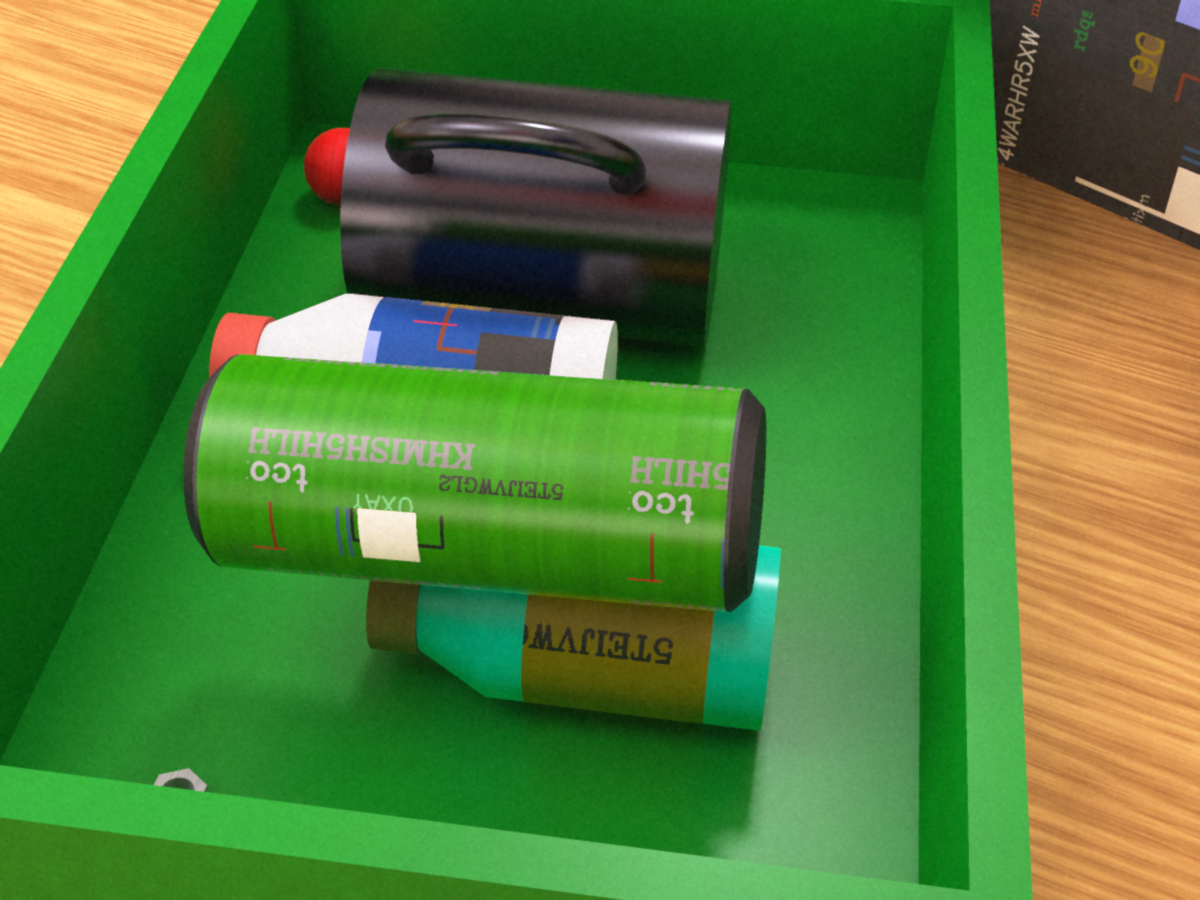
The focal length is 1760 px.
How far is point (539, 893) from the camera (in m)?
0.347
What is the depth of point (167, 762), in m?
0.454
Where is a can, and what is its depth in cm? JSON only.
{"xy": [479, 480], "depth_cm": 40.0}
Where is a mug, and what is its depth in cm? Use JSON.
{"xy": [533, 208], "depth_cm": 53.0}
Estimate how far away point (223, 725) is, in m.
0.463
